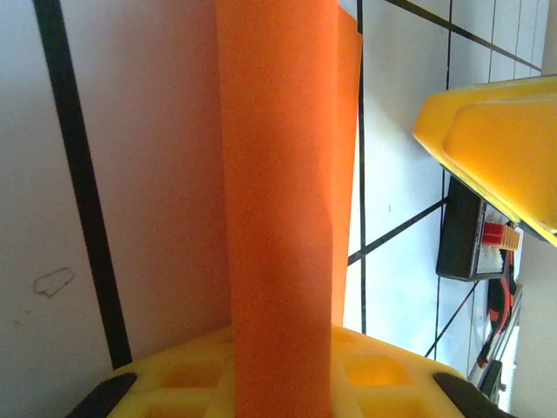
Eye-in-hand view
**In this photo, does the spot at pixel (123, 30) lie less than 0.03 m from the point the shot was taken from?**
no

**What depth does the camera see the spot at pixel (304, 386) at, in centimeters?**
5.0 cm

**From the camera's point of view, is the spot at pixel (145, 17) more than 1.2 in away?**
yes

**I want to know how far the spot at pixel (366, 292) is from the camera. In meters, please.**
0.151 m

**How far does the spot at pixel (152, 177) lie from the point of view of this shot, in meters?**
0.071 m

